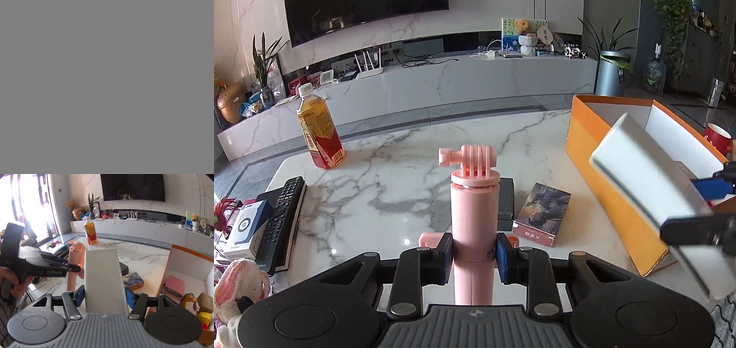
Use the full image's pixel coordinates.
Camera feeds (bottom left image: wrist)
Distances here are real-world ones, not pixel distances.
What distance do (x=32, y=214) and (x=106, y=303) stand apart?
2785 millimetres

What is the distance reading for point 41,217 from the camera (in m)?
2.01

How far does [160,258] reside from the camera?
43.3 cm

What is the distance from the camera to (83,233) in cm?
221.3

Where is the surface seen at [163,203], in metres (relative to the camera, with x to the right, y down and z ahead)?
(0.986, -1.024, 1.265)

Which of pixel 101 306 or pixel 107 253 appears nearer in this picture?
pixel 101 306

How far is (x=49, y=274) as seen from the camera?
5.55 inches

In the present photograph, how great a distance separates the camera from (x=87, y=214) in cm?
209.8

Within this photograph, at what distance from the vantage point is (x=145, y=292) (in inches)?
11.50

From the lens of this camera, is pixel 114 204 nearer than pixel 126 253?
No

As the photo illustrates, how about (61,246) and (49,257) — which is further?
(61,246)

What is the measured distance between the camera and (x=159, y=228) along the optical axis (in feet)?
4.50

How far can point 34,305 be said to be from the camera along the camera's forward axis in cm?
6.3

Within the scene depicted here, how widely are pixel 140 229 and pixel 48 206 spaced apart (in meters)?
2.43

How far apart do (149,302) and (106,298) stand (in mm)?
49

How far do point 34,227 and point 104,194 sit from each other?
187.2 cm

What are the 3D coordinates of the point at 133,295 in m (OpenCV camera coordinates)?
(0.029, 0.032, 0.099)
